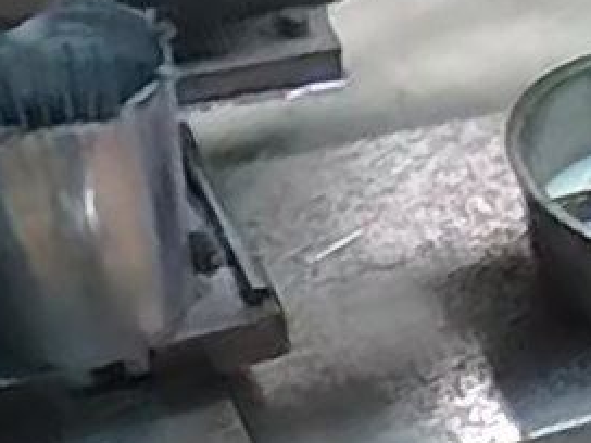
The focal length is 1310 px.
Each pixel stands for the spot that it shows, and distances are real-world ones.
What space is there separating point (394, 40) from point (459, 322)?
50.9cm

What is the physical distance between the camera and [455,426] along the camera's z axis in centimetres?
57.8

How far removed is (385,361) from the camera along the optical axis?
611mm

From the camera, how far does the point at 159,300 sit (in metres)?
0.532

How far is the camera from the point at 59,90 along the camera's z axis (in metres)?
0.528

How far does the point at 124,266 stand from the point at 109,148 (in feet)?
0.172

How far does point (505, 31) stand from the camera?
3.620 ft

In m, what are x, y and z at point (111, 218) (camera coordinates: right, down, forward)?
(-0.068, -0.001, 0.500)

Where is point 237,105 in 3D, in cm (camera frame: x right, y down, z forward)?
(-4.2, -8.6, 100.0)

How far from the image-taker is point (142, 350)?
0.528m

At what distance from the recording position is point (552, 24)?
112.1cm

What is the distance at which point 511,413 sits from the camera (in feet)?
1.883

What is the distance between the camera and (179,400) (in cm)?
56.2

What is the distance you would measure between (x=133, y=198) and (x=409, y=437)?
0.567ft

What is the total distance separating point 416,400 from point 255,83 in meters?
0.490

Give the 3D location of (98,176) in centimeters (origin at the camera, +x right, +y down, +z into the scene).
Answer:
(-7.0, -1.6, 48.8)

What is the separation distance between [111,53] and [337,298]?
18.4 cm

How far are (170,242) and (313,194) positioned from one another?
204mm
